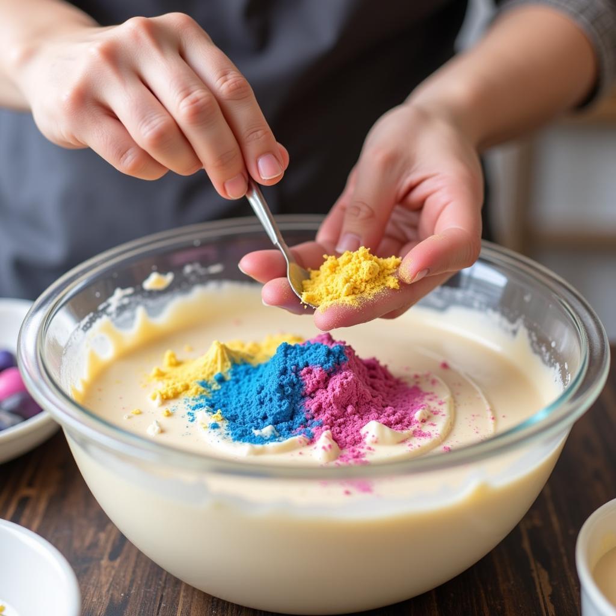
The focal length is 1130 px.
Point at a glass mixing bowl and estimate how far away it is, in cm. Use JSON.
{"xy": [307, 505], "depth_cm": 49.2}
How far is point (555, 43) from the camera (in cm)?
78.5
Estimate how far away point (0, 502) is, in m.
0.618
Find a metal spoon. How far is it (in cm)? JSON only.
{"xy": [277, 238], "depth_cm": 61.0}
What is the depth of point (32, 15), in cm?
63.6
